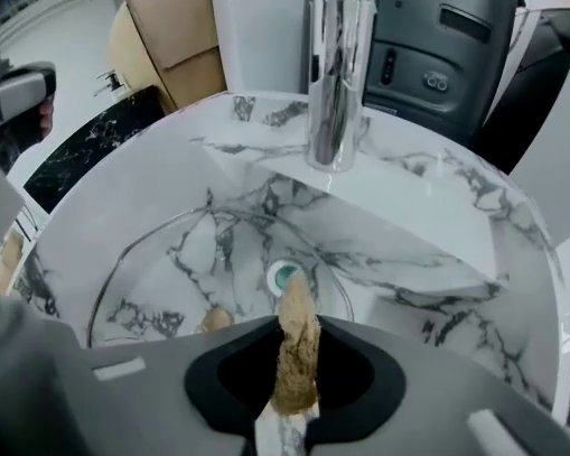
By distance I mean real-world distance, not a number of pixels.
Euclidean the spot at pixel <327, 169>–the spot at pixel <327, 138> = 0.028 m.
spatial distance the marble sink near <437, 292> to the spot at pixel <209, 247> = 0.307 m.
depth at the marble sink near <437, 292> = 0.121 m.
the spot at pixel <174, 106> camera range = 0.449 m.
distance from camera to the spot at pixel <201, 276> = 0.234 m.
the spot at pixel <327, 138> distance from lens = 0.127 m.
